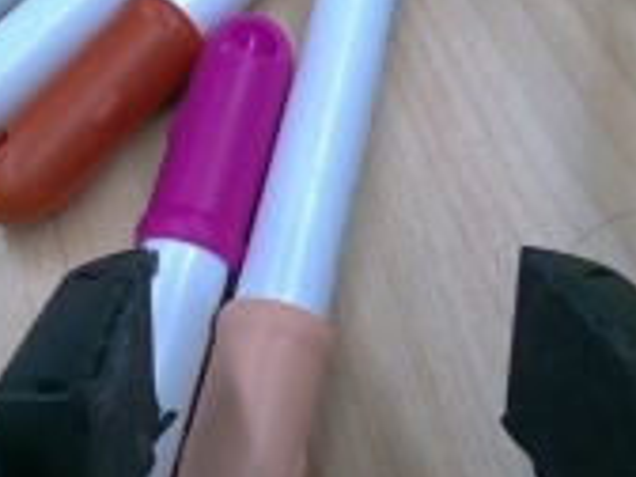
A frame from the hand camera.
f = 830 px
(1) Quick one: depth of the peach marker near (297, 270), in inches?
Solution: 4.7 inches
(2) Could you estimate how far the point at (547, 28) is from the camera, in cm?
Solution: 16.3 centimeters
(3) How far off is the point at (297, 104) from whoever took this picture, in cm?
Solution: 13.6 centimeters
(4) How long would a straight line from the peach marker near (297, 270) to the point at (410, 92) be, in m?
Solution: 0.051 meters
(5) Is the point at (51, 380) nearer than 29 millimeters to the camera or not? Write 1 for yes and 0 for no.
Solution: 0
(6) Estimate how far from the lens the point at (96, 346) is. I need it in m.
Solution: 0.074 meters
